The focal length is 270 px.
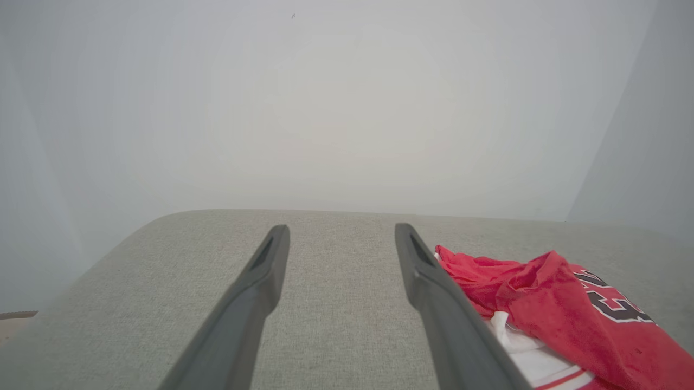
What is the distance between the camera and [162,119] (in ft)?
1.673

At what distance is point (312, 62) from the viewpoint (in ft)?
1.550

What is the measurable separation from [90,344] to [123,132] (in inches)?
17.52

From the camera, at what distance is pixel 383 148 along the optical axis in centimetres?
54.3

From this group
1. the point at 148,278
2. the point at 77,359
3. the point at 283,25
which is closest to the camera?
the point at 77,359

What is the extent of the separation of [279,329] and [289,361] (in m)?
0.029

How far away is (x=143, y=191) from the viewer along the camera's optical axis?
0.571 m

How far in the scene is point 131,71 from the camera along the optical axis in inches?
18.62

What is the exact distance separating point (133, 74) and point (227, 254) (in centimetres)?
41.5

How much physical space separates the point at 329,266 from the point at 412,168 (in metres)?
0.337

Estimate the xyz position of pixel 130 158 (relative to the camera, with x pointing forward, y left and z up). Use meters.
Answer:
(0.541, 0.444, 0.062)

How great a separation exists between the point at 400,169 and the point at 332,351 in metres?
0.408

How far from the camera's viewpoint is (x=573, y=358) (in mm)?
202

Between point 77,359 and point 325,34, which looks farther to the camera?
point 325,34

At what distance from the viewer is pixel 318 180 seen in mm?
569

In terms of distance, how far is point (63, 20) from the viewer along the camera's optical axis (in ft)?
1.359

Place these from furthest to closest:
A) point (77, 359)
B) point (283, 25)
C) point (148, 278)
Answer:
1. point (283, 25)
2. point (148, 278)
3. point (77, 359)

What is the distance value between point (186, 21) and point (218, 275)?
43.5 centimetres

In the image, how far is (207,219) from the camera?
15.44 inches

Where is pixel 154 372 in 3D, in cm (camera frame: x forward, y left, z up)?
(20.1, 14.9, -14.5)

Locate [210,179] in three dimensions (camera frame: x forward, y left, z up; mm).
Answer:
(561, 284, 19)

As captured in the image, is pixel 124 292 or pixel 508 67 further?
pixel 508 67

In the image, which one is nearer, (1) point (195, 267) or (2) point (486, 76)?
(1) point (195, 267)
